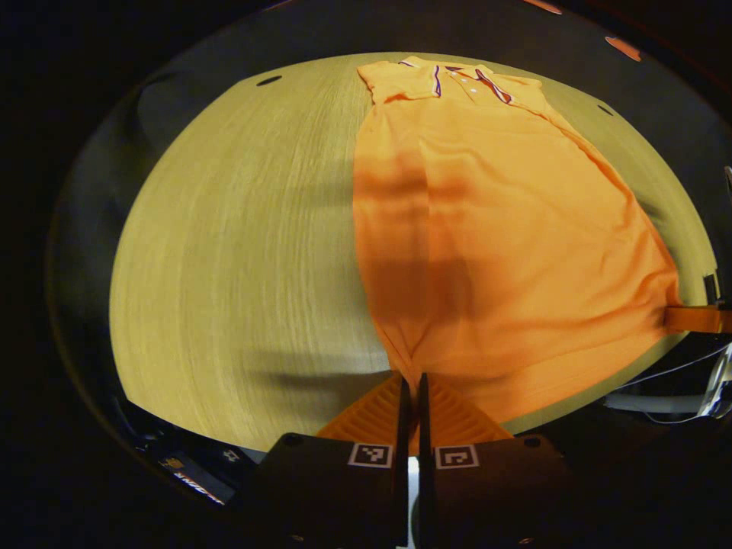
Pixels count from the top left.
> Where in the image can you see the pale wooden table?
<231, 267>
> How far does the orange shirt at <490, 252> lie from the point of view of this shot?
about 14.3 cm
